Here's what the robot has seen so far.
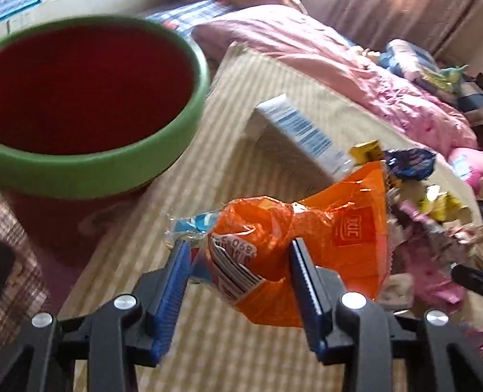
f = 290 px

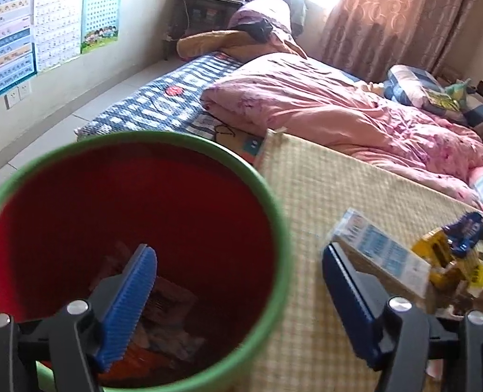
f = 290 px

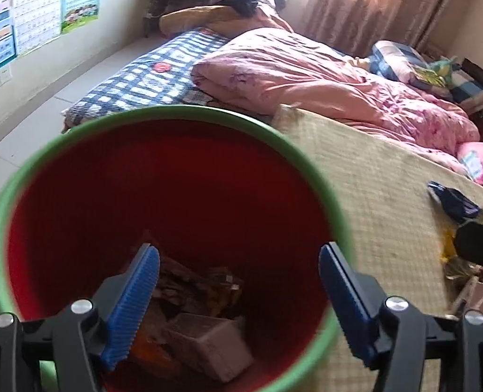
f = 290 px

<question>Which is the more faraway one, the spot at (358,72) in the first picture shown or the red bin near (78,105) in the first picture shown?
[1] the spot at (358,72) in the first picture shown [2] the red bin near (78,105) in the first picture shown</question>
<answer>[1] the spot at (358,72) in the first picture shown</answer>
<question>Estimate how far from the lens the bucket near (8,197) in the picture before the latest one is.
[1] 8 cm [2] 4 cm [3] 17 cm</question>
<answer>[3] 17 cm</answer>
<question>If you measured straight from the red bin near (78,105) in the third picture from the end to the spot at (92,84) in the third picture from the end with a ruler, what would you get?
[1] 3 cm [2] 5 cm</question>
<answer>[1] 3 cm</answer>
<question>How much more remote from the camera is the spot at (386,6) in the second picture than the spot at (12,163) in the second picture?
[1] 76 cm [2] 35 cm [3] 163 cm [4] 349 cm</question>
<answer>[1] 76 cm</answer>
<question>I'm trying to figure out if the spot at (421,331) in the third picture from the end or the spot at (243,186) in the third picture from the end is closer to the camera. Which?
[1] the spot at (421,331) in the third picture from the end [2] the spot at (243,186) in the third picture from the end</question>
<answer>[1] the spot at (421,331) in the third picture from the end</answer>
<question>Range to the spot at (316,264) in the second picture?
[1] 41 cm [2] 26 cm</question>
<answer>[2] 26 cm</answer>
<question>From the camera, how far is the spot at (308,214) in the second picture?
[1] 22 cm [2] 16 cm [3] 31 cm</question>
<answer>[3] 31 cm</answer>
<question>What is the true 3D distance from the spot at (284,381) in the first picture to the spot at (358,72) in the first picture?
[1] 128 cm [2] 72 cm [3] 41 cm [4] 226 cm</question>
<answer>[1] 128 cm</answer>
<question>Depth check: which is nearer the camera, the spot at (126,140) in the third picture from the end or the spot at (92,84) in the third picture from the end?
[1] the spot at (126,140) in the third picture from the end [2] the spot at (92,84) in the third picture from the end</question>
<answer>[2] the spot at (92,84) in the third picture from the end</answer>
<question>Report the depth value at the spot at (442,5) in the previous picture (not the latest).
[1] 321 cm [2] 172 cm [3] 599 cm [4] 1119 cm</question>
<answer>[2] 172 cm</answer>
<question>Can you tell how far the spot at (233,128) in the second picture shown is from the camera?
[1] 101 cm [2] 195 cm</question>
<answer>[1] 101 cm</answer>
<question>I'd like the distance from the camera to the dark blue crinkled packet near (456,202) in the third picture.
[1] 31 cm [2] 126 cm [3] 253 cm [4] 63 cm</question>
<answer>[1] 31 cm</answer>
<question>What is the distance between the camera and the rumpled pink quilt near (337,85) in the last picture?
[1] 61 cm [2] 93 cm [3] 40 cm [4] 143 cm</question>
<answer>[2] 93 cm</answer>
